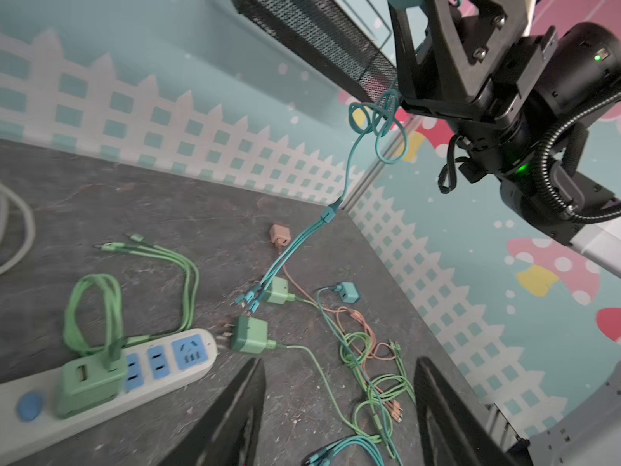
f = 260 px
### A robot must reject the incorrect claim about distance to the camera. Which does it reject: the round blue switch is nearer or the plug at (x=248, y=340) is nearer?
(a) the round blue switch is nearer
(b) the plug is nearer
b

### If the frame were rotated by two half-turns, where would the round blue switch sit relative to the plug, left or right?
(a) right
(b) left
b

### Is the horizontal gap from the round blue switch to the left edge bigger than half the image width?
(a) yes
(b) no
b

